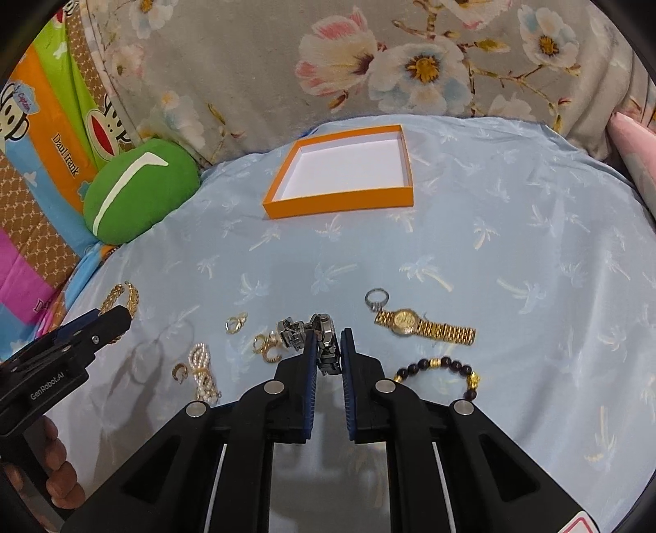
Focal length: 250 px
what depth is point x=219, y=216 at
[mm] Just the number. 424
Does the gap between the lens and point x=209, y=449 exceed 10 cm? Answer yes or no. No.
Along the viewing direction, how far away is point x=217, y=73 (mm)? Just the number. 391
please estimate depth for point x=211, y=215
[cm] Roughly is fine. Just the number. 44
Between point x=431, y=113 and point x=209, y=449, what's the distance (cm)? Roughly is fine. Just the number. 61
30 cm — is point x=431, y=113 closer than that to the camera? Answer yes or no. No.
